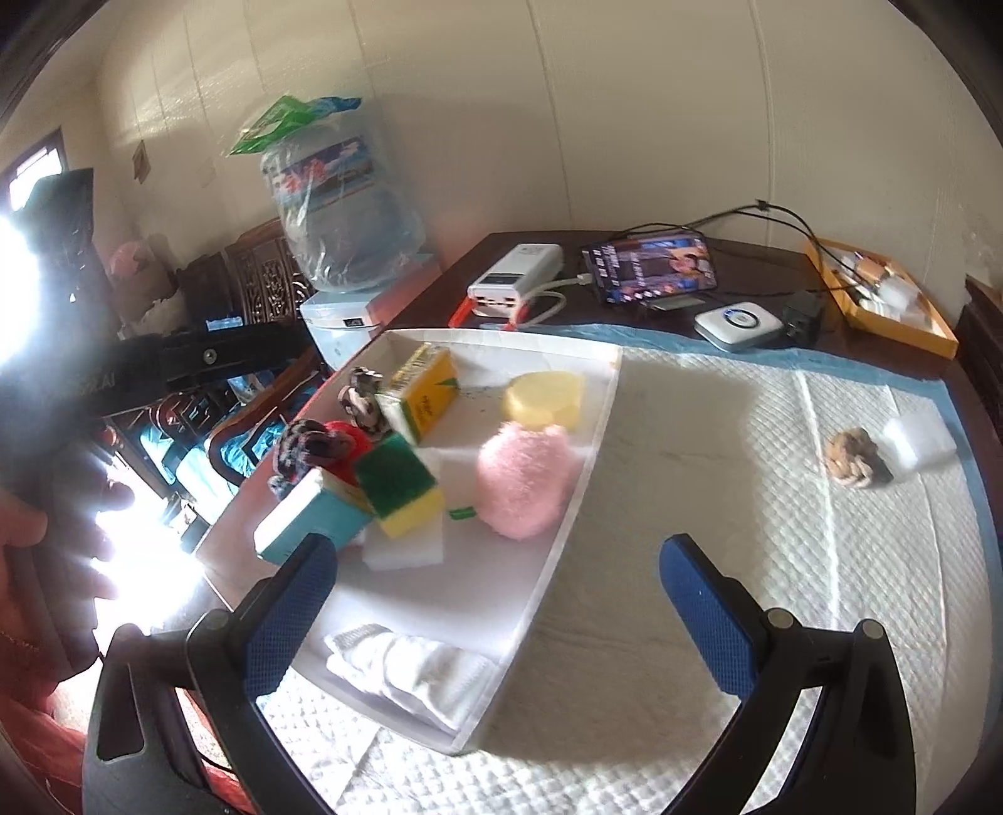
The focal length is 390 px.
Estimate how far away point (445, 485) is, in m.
0.282
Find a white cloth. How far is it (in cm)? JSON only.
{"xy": [437, 680], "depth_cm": 15.2}
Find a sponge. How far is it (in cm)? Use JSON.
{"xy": [399, 485], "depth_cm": 22.7}
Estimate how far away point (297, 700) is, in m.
0.175
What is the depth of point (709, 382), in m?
0.305
